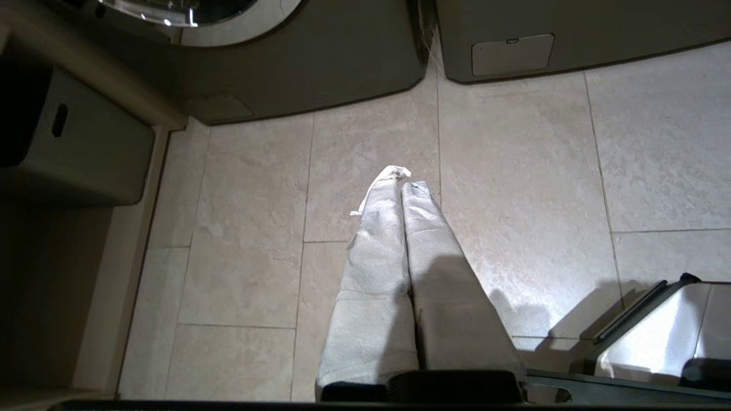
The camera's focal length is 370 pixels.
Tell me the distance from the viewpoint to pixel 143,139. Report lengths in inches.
42.6
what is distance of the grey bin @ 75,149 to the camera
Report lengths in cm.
88.1
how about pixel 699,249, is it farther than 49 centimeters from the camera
yes
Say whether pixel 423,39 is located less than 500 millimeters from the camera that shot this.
no
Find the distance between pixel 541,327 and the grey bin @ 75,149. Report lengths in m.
1.119
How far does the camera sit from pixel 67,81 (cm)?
87.3
